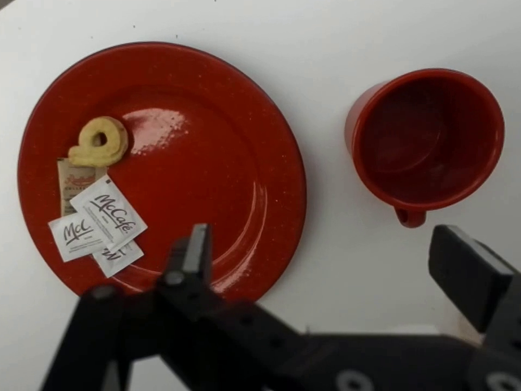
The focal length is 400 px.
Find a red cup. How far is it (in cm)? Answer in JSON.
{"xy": [425, 120], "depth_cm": 33.5}
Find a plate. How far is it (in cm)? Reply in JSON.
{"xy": [208, 169], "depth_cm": 36.4}
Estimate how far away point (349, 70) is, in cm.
33.3
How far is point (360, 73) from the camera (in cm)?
33.3
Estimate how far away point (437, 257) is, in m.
0.156
